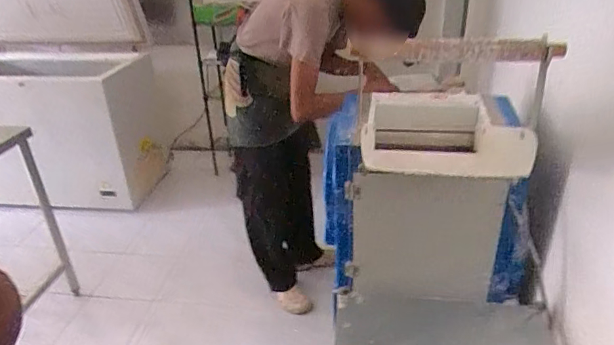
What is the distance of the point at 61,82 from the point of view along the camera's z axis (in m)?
2.536

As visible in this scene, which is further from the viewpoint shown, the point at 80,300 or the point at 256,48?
the point at 80,300

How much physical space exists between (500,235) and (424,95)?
0.327 m

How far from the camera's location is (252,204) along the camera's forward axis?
212.0 cm

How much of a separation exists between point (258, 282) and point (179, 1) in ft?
4.971

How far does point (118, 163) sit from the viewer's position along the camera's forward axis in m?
2.615

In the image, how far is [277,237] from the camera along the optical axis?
207.0cm

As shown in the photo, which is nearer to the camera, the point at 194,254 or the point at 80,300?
the point at 80,300

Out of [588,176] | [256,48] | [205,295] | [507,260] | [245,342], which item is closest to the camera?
[588,176]

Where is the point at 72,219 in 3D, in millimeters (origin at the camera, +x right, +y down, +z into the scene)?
(-1245, 249, 2462)

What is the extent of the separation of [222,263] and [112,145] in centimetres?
100.2

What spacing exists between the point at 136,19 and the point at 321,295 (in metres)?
1.816

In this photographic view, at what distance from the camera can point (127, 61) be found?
270.9 cm

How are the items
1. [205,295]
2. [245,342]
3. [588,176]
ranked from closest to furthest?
[588,176]
[245,342]
[205,295]

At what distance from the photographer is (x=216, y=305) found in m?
2.014

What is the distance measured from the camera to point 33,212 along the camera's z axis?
6.040 ft

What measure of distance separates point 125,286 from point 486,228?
76.00 inches

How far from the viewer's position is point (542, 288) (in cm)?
87.4

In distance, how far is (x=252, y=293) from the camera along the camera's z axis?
2002 millimetres

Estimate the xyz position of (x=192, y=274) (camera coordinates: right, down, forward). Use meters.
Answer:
(-0.542, 0.483, 2.196)

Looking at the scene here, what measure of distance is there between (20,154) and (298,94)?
3.520ft

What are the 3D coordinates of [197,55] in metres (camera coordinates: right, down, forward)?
(-0.604, -0.644, 2.549)
